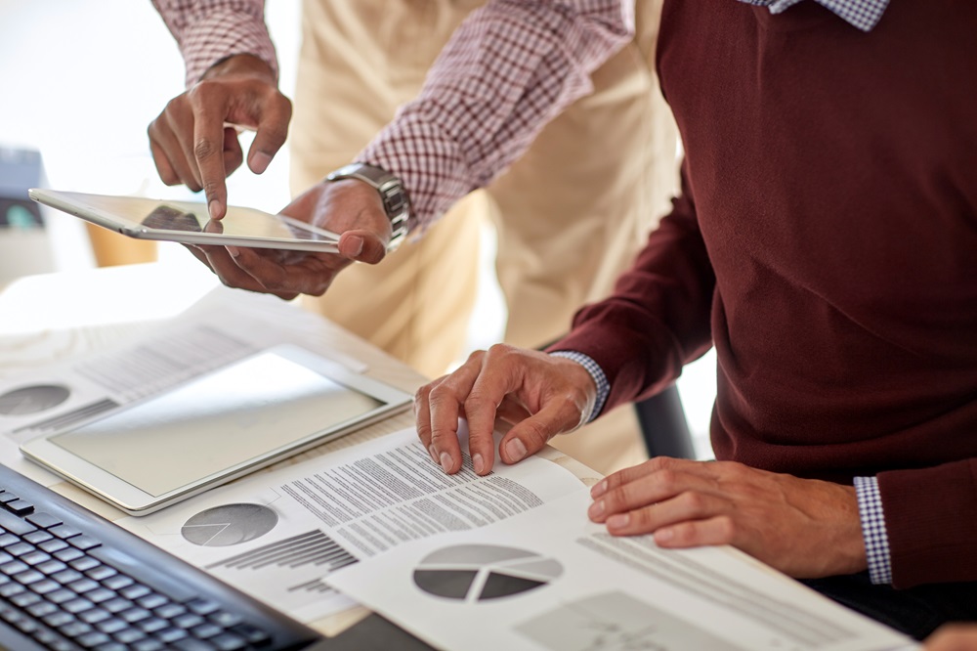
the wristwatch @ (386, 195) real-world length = 7.7 centimeters.
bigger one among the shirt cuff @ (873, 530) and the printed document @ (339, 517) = The printed document.
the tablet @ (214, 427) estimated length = 28.1 centimeters.
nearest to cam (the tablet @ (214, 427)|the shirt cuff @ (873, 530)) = The shirt cuff.
